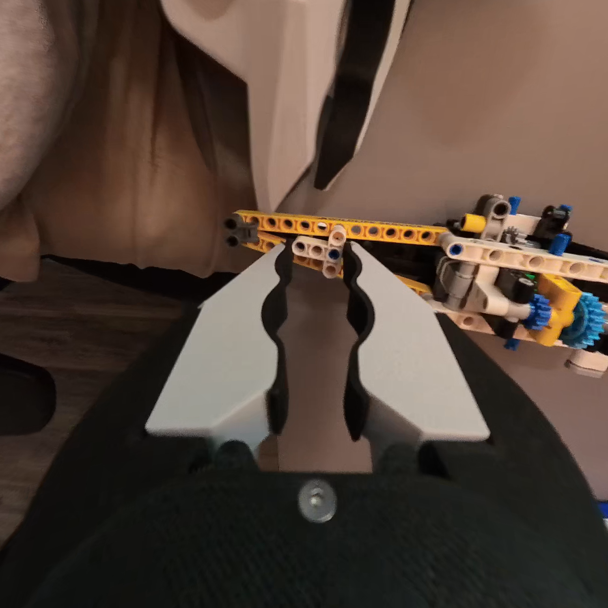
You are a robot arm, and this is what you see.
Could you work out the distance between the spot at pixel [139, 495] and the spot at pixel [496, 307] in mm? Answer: 123
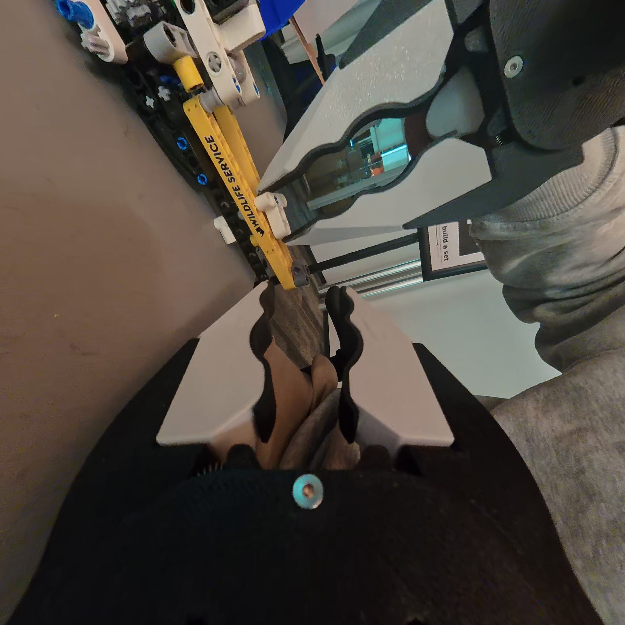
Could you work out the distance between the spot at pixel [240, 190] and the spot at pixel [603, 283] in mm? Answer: 295
